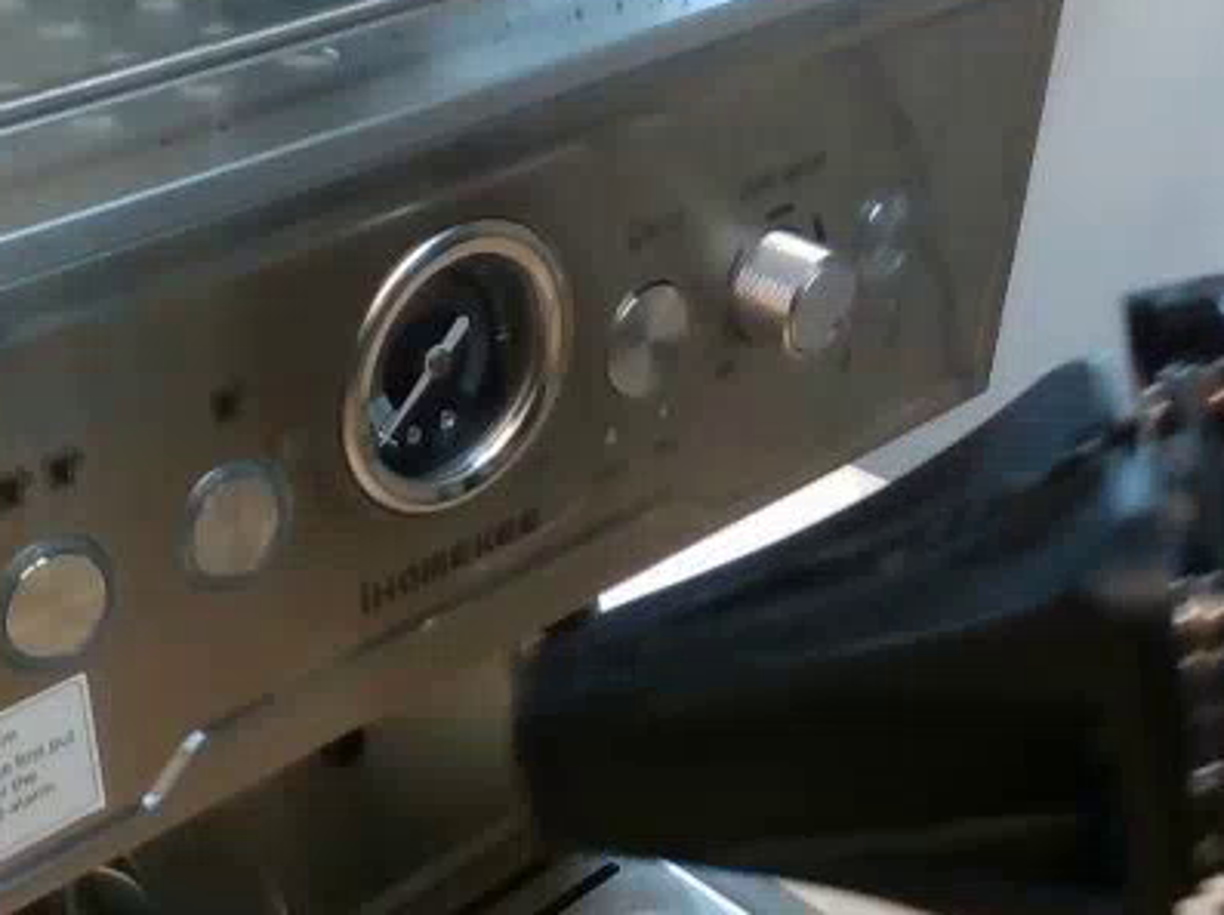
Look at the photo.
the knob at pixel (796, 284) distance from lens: 31.4 centimetres
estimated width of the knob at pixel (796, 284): 1.6 centimetres
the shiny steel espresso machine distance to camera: 22.8 centimetres
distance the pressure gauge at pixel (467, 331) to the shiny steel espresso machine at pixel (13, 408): 8.1 centimetres
